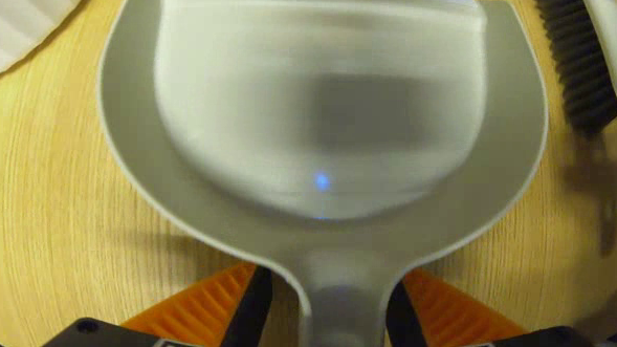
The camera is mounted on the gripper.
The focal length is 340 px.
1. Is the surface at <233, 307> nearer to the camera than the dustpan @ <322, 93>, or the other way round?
surface at <233, 307>
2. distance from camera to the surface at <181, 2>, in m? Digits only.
0.154
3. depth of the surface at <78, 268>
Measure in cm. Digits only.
15.3
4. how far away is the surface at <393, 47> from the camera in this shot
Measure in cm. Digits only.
16.3
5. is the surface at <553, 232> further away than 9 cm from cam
Yep
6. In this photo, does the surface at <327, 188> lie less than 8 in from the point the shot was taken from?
Yep
